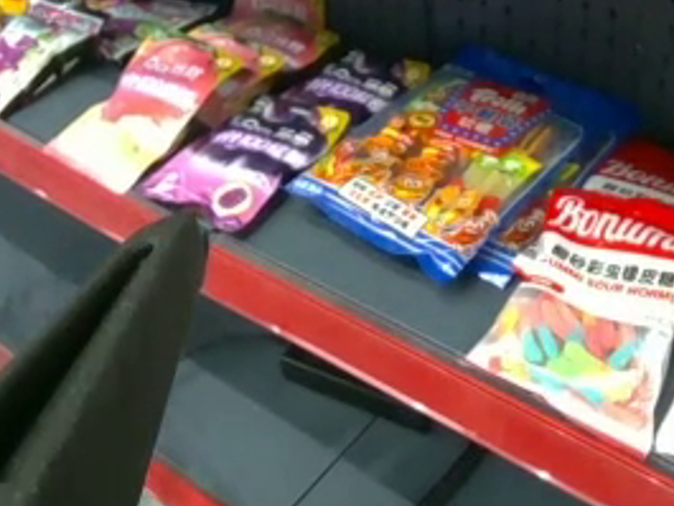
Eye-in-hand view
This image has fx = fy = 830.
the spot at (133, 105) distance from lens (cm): 75.4
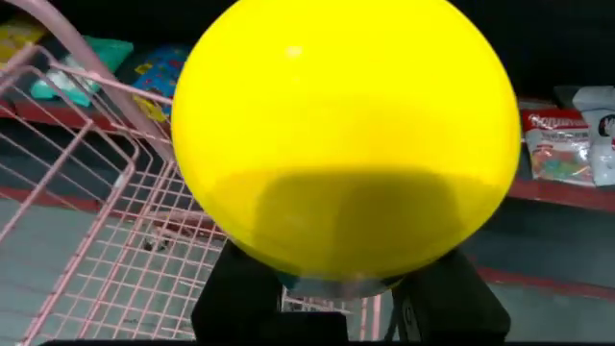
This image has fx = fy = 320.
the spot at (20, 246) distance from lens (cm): 99.3
